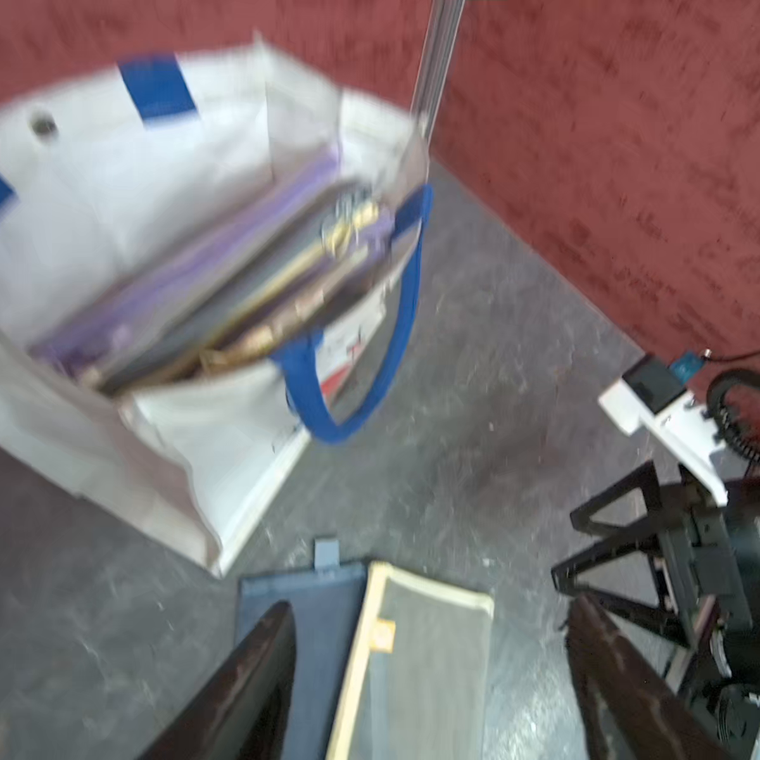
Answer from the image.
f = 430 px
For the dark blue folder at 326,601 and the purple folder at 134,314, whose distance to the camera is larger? The dark blue folder.
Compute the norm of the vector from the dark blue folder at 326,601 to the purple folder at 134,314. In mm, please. Roughly 257mm.
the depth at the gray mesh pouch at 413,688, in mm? Roughly 354mm.
